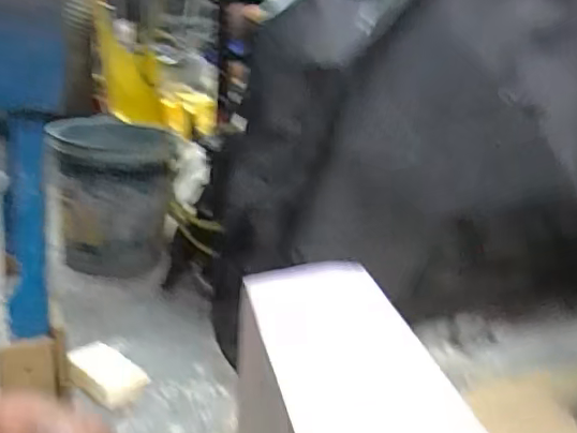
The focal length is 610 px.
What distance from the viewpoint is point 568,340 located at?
1.30 meters

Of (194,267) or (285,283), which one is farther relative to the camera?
(194,267)

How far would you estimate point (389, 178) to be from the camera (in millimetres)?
1117

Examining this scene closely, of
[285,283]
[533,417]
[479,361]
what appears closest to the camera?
[285,283]

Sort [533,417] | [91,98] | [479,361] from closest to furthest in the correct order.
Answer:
[533,417]
[479,361]
[91,98]

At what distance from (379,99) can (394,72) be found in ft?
0.16

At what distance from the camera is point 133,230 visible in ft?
4.73

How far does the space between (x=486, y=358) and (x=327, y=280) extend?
2.839ft

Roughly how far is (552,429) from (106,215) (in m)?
1.02

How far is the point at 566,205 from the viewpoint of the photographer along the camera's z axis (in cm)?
133.6

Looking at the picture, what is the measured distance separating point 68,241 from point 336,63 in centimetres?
79.8

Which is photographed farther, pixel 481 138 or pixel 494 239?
pixel 494 239

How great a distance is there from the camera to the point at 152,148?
1446 millimetres

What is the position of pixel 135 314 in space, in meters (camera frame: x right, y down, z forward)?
(-0.353, 0.227, 1.415)

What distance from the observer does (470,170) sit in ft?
3.80

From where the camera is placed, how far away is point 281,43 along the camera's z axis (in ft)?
3.47

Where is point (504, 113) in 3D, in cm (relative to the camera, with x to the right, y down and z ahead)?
(39.0, -18.7, 110.6)

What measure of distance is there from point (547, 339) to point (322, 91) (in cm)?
76.5

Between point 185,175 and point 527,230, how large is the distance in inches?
33.23

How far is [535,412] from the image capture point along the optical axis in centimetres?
111.5

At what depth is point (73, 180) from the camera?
1.38 m

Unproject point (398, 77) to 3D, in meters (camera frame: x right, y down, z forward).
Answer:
(0.180, -0.227, 1.003)

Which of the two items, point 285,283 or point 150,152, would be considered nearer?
point 285,283
